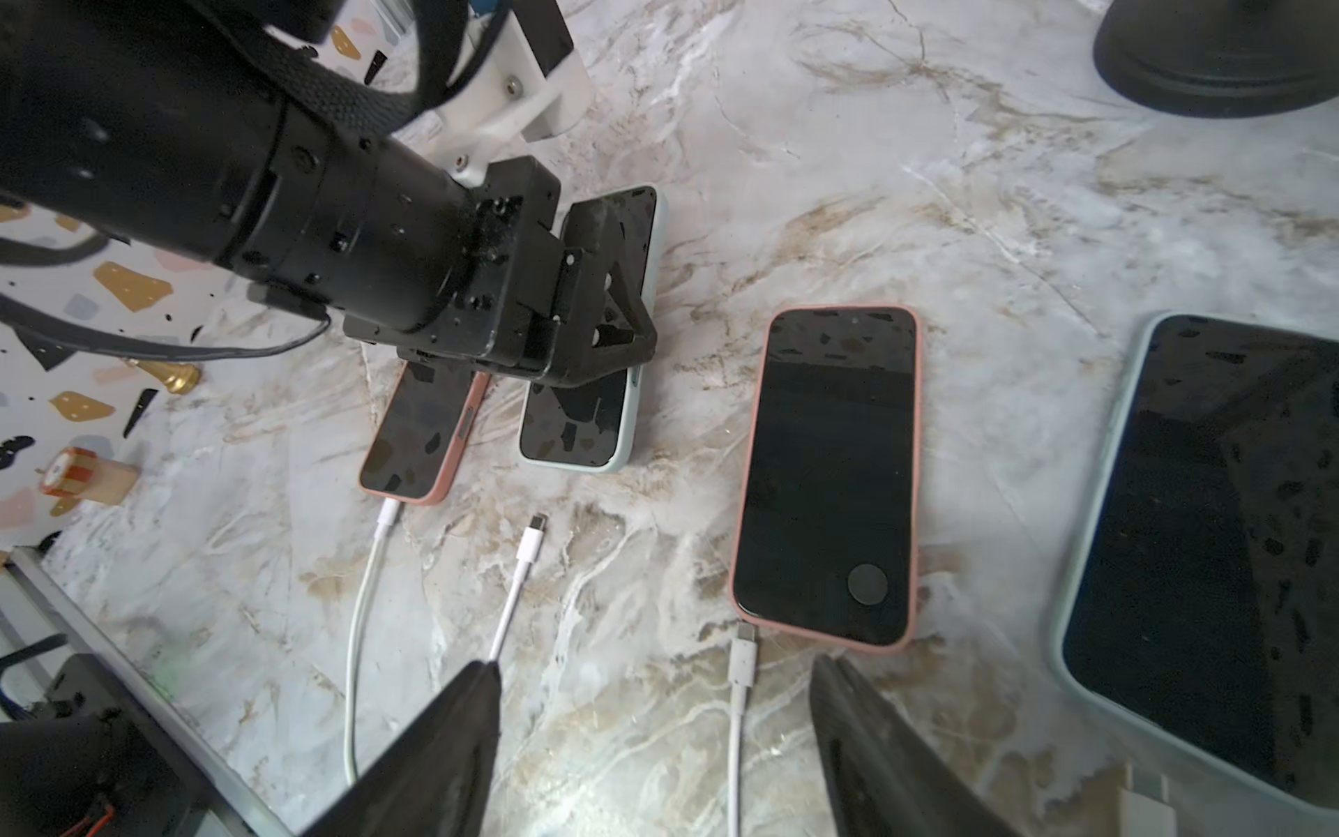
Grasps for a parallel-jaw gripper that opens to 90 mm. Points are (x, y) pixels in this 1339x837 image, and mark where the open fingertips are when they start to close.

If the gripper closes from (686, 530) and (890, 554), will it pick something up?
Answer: No

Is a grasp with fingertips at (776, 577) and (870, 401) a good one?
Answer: No

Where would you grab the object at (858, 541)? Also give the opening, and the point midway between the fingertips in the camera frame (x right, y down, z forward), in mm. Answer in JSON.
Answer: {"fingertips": [[734, 449], [939, 470]], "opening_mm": 90, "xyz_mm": [79, 19, 220]}

